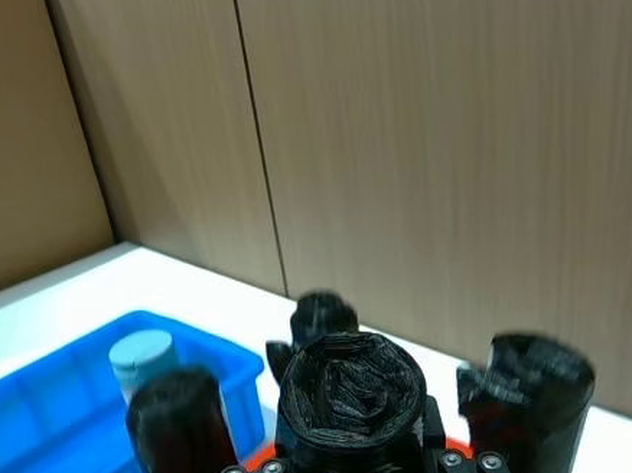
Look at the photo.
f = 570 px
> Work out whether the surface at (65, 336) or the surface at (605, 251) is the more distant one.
surface at (65, 336)
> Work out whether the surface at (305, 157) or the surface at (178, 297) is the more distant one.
surface at (178, 297)
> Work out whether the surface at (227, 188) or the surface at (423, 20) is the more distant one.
surface at (227, 188)
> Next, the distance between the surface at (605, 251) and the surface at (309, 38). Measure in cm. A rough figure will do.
30
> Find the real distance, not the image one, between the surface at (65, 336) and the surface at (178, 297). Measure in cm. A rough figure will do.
13
